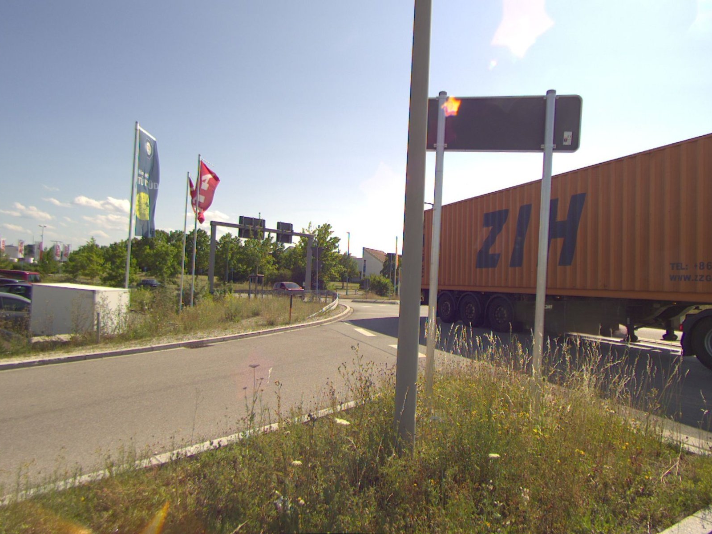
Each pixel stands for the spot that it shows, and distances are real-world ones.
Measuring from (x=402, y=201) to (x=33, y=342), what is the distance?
10.4 metres

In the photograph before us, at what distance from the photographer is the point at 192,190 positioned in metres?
21.0

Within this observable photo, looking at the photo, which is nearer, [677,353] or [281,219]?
[677,353]

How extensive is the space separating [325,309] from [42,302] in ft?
30.3

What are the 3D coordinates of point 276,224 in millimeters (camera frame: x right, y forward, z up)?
(-8620, 46664, 4305)

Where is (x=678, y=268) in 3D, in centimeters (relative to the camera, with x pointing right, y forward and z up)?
(591, 829, -2)

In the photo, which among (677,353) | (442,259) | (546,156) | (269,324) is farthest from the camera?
(442,259)

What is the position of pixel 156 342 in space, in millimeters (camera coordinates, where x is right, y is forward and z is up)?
(-3819, 8213, -1393)

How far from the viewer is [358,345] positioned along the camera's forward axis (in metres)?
8.93

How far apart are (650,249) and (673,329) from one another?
59.7 inches

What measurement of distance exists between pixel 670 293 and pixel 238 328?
29.3ft

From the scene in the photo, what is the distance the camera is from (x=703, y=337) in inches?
315

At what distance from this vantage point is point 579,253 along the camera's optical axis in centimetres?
1020

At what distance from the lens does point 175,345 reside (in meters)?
8.37

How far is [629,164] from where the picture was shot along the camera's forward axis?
918cm

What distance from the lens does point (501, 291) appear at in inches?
496

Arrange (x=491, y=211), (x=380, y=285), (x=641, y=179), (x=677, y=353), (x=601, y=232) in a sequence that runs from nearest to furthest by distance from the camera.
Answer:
(x=677, y=353) → (x=641, y=179) → (x=601, y=232) → (x=491, y=211) → (x=380, y=285)

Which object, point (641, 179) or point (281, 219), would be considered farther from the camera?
point (281, 219)

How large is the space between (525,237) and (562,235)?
1.21 meters

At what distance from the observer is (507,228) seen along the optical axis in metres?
12.5

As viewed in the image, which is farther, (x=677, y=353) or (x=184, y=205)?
(x=184, y=205)

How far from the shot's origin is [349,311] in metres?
17.1

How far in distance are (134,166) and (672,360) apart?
17.3 metres
